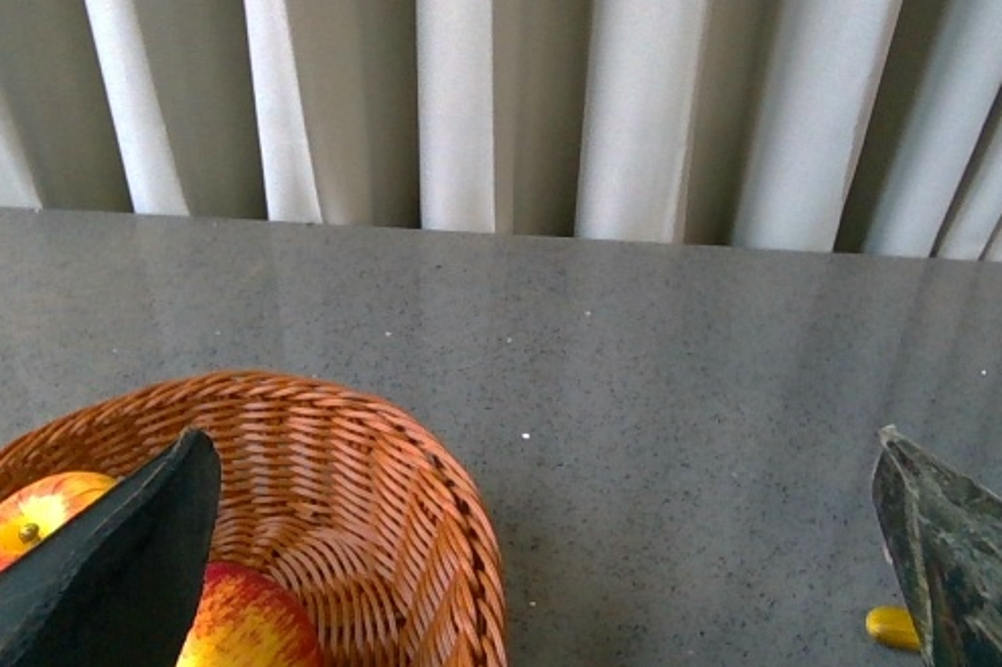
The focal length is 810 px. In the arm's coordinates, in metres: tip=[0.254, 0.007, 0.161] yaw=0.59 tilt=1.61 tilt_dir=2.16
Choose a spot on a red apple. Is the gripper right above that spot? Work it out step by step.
Red apple: at (53, 499)
Going straight down, the gripper lands: below the picture
Offset right in the picture ≈ -0.166 m
Offset up in the picture ≈ 0.163 m
Picture right, in the arm's axes = (cos(yaw), sin(yaw)) = (cos(0.59), sin(0.59)) = (0.831, 0.556)
Picture up, in the arm's axes = (-sin(yaw), cos(yaw)) = (-0.556, 0.831)
Move = offset right × picture right + offset up × picture up = -0.166 × (0.831, 0.556) + 0.163 × (-0.556, 0.831) = (-0.229, 0.043) m
New position = tip + move = (0.254, 0.007) + (-0.229, 0.043) = (0.025, 0.050) m
Length of the move = √((-0.229)² + 0.043²) = 0.233 m
Lined up (within 0.02 m)? 0.233 ≥ 0.02, so no
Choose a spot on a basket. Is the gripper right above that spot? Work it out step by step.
Basket: at (347, 501)
Going straight down, the gripper lands: below the picture
Offset right in the picture ≈ -0.057 m
Offset up in the picture ≈ 0.215 m
Picture right, in the arm's axes = (cos(yaw), sin(yaw)) = (cos(0.59), sin(0.59)) = (0.831, 0.556)
Picture up, in the arm's axes = (-sin(yaw), cos(yaw)) = (-0.556, 0.831)
Move = offset right × picture right + offset up × picture up = -0.057 × (0.831, 0.556) + 0.215 × (-0.556, 0.831) = (-0.167, 0.147) m
New position = tip + move = (0.254, 0.007) + (-0.167, 0.147) = (0.087, 0.154) m
Length of the move = √((-0.167)² + 0.147²) = 0.222 m
Lined up (within 0.02 m)? 0.222 ≥ 0.02, so no
